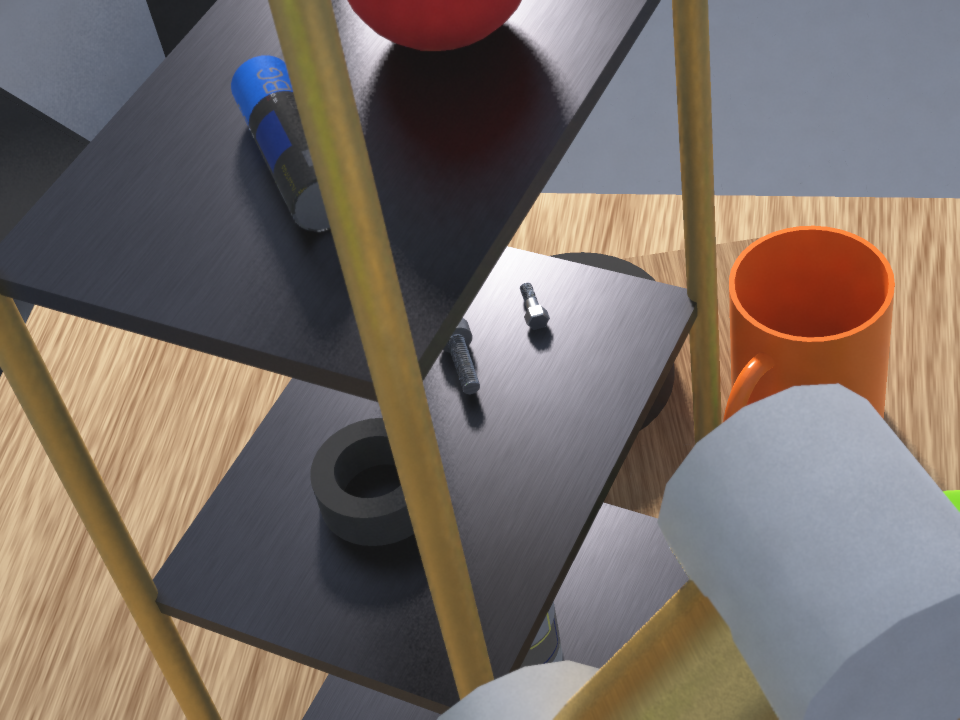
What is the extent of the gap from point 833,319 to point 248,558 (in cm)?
39.5

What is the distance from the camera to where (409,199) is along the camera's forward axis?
50.4 cm

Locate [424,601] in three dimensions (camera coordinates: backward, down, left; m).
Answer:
(-0.624, 0.094, 0.022)

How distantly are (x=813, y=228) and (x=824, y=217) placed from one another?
16.9 centimetres

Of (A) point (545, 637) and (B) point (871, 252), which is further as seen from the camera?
(B) point (871, 252)

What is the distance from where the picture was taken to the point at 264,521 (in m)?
0.66

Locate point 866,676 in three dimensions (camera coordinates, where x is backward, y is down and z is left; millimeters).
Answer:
(-322, 64, -78)

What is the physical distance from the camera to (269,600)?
63.4 cm

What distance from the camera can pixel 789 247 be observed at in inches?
33.84

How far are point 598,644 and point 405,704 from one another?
0.336 ft

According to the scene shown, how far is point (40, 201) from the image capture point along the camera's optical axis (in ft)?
1.73

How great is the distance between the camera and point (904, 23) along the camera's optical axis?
8.639 ft

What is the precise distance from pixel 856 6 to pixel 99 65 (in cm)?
132.2

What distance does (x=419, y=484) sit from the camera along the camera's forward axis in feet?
1.54

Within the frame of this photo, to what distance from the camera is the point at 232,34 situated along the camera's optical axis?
0.58 m

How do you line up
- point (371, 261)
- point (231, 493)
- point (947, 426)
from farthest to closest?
point (947, 426), point (231, 493), point (371, 261)

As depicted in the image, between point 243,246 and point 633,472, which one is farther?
point 633,472
